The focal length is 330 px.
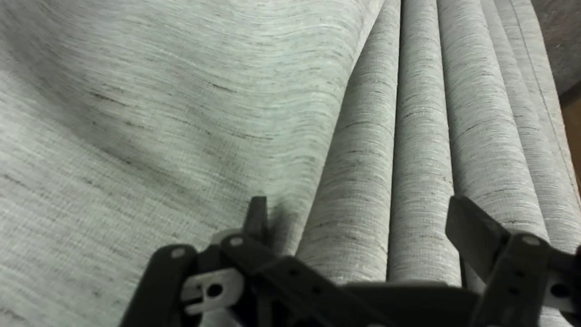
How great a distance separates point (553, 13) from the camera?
4.251ft

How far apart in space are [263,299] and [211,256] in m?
0.029

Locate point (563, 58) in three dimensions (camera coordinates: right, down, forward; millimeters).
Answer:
(1170, -455, 1435)

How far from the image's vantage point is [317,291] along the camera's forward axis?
85 mm

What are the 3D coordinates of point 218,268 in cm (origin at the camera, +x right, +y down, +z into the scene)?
(-2.5, 3.5, 11.2)

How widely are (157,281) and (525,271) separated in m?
0.103

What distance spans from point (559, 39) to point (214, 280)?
70.15 inches

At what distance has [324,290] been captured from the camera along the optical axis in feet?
0.279

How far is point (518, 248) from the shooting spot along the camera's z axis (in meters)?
0.109

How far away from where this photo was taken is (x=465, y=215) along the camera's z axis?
142 millimetres

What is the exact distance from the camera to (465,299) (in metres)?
0.090

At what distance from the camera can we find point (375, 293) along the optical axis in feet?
0.304

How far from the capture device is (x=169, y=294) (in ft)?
0.293

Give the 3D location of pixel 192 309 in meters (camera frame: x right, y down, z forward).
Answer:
(-0.032, 0.047, 0.108)

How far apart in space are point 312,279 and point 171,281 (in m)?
0.040

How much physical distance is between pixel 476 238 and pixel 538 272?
0.043m

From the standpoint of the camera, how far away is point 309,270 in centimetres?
9.3
